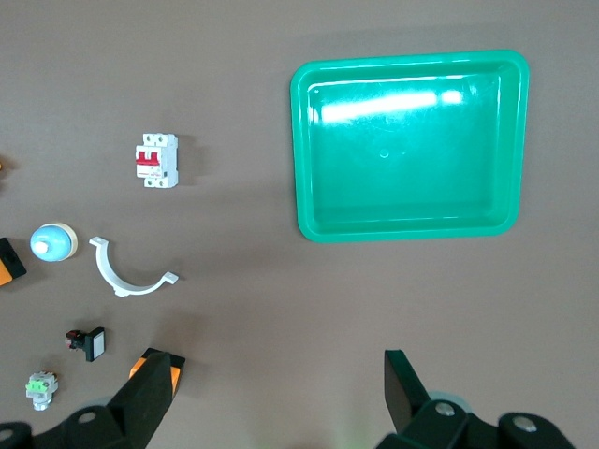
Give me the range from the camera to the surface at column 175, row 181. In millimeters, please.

563

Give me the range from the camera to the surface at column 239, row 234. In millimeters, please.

592

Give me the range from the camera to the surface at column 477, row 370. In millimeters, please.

634

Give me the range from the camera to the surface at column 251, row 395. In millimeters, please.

663

